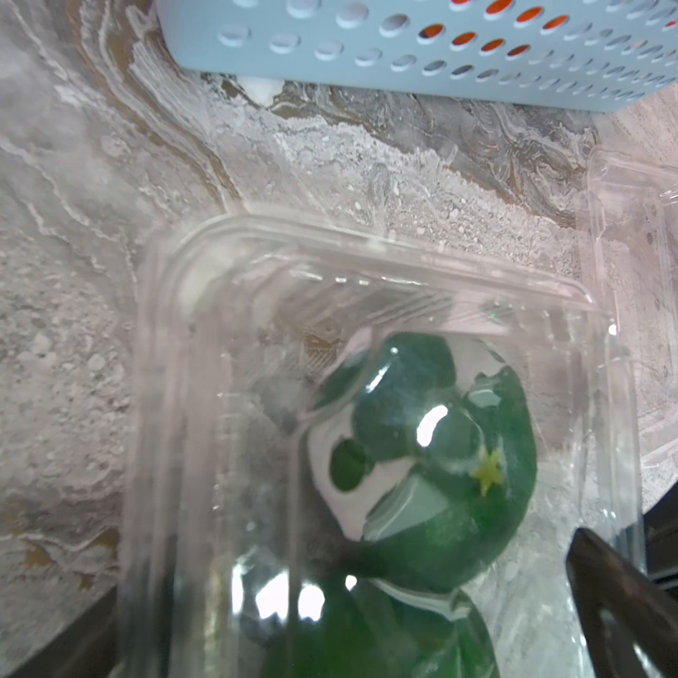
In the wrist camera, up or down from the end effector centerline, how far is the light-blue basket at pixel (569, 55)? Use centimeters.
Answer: 11.4 up
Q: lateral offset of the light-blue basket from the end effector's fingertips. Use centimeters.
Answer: 7.9 to the right
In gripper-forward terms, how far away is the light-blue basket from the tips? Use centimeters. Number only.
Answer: 13.0
